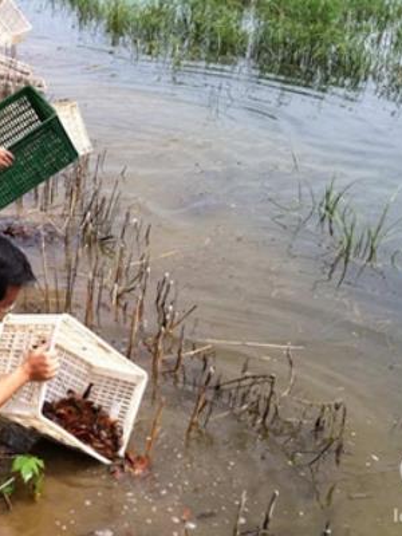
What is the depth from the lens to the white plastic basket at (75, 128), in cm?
544.9
